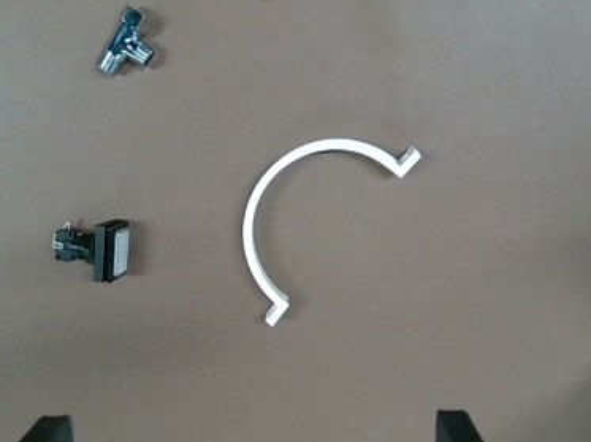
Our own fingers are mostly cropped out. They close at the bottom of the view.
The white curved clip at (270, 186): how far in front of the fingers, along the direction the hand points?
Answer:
15.0 inches
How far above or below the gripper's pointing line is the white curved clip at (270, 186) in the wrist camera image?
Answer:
up 1.4 inches
